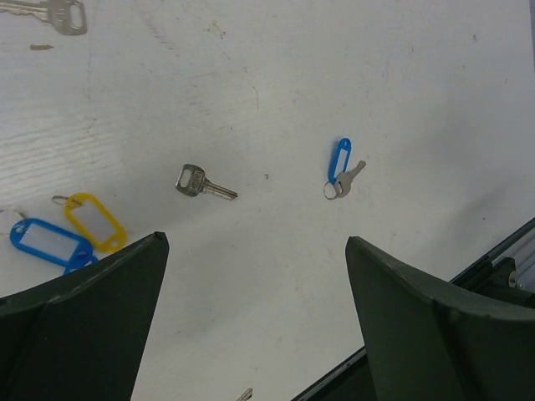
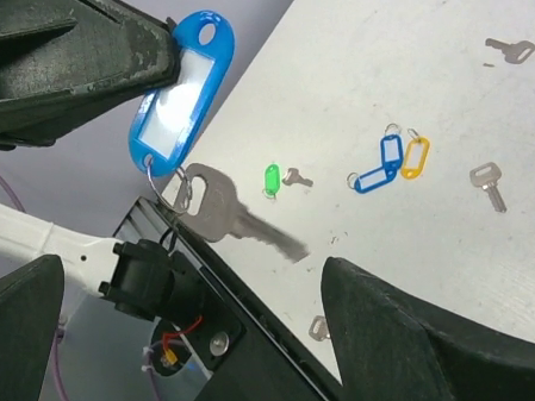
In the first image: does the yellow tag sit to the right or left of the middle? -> left
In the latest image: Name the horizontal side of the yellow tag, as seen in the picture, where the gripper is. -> left
